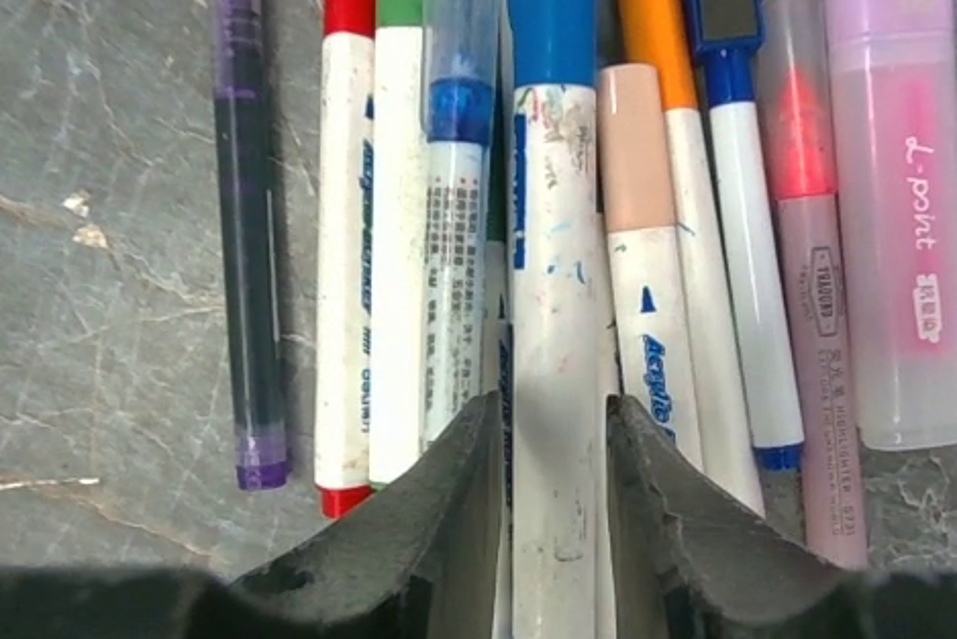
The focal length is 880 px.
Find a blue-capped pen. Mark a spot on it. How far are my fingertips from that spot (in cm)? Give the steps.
Where the fingertips would meet: pixel (553, 412), depth ≈ 15.0 cm
Blue-capped pen: pixel (556, 227), depth ≈ 15.2 cm
Forward = object depth - fingertip depth = 15.2 - 15.0 = 0.2 cm
Right of the fingertips ≈ 0.0 cm
Down from the fingertips ≈ -3.1 cm
Distance = sqrt(forward^2 + right^2 + down^2) = sqrt(0.2^2 + 0.0^2 + (-3.1)^2) = 3.1 cm
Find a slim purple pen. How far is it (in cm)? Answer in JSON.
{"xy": [239, 168], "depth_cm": 17.0}
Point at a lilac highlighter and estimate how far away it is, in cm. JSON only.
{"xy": [894, 127], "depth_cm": 16.2}
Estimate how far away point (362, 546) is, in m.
0.083
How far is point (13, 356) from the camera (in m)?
0.176
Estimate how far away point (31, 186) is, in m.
0.176
